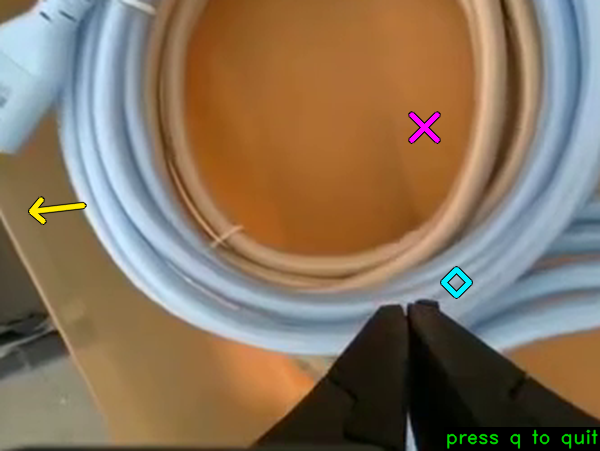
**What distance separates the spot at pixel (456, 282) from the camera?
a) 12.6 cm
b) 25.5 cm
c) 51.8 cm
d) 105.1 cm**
a) 12.6 cm

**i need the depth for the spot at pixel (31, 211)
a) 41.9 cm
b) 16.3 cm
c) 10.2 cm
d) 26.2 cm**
b) 16.3 cm

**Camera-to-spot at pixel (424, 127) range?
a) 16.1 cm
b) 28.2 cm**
a) 16.1 cm

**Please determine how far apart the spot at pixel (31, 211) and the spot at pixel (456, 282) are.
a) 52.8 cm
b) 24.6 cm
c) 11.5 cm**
c) 11.5 cm

